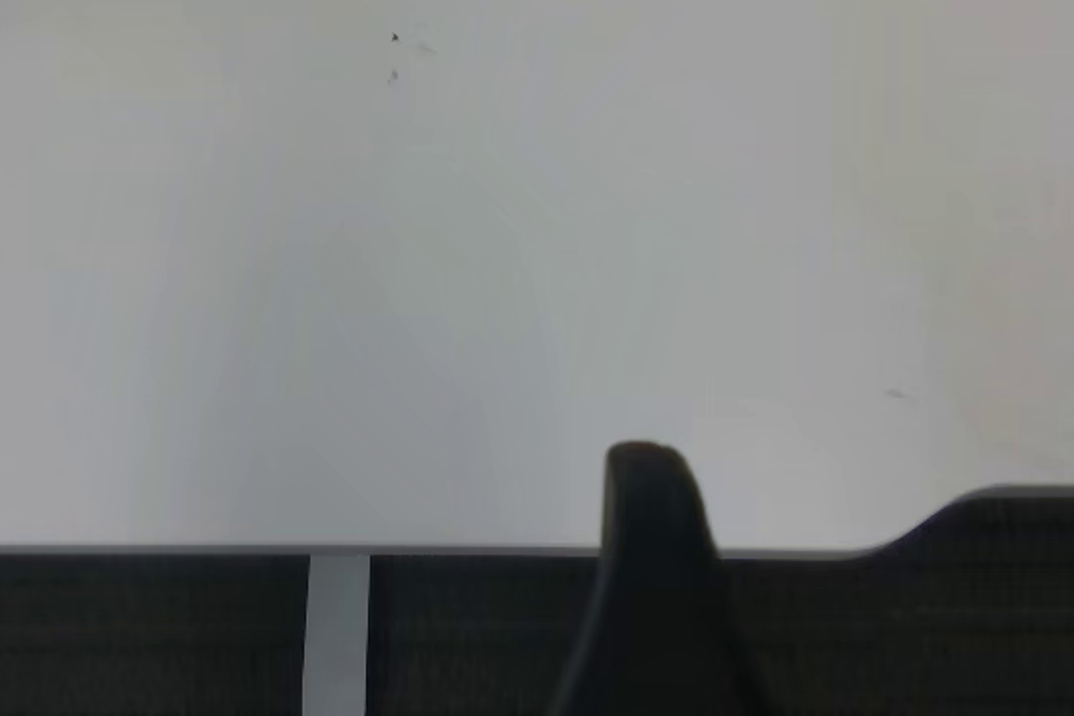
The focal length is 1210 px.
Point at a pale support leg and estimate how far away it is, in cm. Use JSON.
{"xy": [343, 685], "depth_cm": 129.5}
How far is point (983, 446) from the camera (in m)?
0.482
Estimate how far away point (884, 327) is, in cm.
50.5
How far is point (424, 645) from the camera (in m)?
1.326
